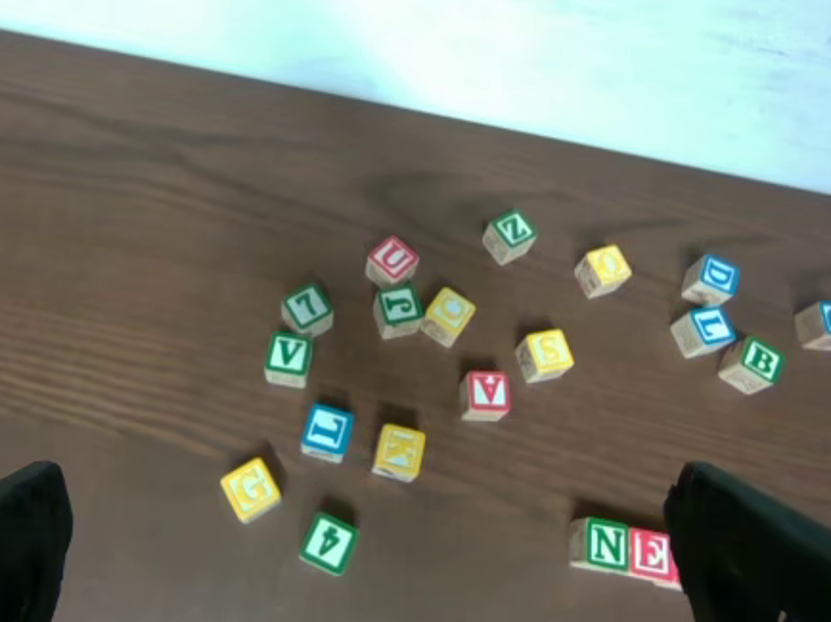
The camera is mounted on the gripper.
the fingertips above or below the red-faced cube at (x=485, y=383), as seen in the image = below
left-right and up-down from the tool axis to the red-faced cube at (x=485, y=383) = right 8.8cm and down 19.8cm
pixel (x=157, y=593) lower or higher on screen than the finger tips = lower
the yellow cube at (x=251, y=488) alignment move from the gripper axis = left 7.4cm and down 23.3cm
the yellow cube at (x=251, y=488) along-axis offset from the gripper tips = 23.5cm
